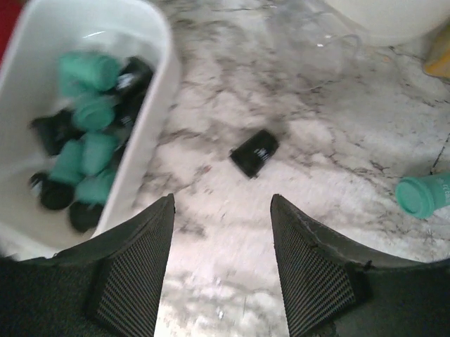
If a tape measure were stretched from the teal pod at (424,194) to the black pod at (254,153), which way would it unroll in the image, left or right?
left
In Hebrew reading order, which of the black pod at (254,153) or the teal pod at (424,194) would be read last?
the black pod
